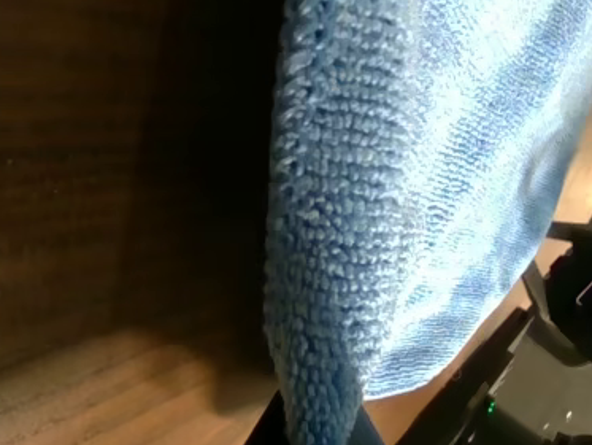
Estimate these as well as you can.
<question>What distance is there between point [378, 255] and point [210, 340]? Report lengths in cm.</question>
<answer>4.0 centimeters</answer>
<question>What distance is there between point [197, 434] and point [124, 170]? Report lengths in cm.</question>
<answer>7.9 centimeters</answer>
<question>What distance is there between point [459, 172] and point [395, 186]? Report lengths in cm.</question>
<answer>7.8 centimeters</answer>
<question>camera to point [395, 186] distance pls
Report lengths in cm.</question>
<answer>9.4 centimeters</answer>
<question>Given 13 centimeters, is point [124, 170] nearer the camera than that? (Y/N)</question>
<answer>Y</answer>
<question>Is point [459, 172] out past 30 centimeters from the camera? (Y/N)</question>
<answer>N</answer>
<question>What's the distance from my viewpoint to point [197, 434]? Report lengths in cm.</question>
<answer>12.4 centimeters</answer>
<question>From the camera, how far is point [210, 340]? Report lengths in cm.</question>
<answer>10.8 centimeters</answer>
